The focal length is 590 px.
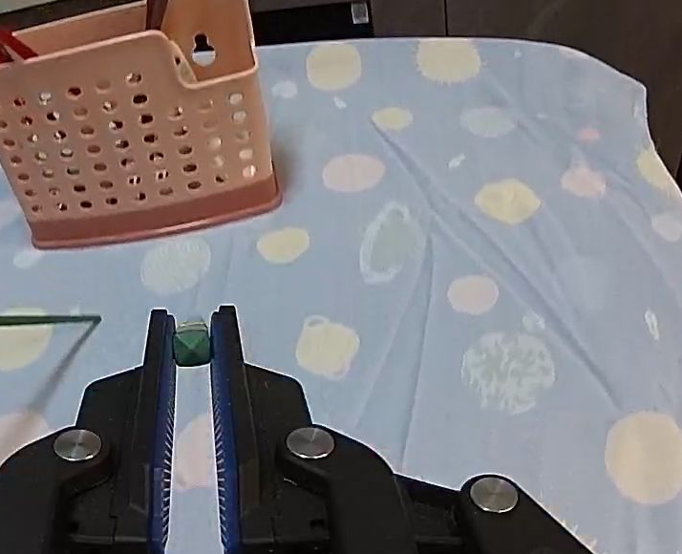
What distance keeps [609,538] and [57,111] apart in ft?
1.24

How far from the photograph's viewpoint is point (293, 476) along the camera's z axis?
0.08m

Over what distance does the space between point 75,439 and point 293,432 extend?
3.3cm

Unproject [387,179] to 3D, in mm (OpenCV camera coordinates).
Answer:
(34, -68, 420)

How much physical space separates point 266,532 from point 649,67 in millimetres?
1088

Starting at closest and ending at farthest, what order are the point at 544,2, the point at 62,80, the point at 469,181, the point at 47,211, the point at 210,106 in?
the point at 62,80, the point at 210,106, the point at 47,211, the point at 469,181, the point at 544,2

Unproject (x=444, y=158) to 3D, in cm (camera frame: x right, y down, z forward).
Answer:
(7.9, -8.6, 43.4)

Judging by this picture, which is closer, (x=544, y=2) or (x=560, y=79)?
(x=560, y=79)

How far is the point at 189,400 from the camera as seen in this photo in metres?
0.30

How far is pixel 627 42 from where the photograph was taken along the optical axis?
0.88m

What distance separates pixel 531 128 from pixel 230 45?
248 millimetres

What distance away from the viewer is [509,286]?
34.3 cm

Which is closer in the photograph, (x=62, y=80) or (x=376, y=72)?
(x=62, y=80)

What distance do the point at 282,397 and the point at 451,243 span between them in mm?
286

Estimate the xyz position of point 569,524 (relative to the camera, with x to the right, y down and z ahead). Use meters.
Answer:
(0.109, 0.114, 0.240)

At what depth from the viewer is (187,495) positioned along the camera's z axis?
26.2 centimetres

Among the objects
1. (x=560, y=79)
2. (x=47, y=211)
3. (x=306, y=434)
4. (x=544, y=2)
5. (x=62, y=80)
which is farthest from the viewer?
(x=544, y=2)

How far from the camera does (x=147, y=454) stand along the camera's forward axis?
0.263 ft

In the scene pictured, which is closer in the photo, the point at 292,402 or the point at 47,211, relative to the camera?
the point at 292,402

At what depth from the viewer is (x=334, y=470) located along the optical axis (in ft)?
0.27

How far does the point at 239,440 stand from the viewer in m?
0.09

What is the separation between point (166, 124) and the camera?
1.118ft

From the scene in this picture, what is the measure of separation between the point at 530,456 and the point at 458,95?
33.1 cm
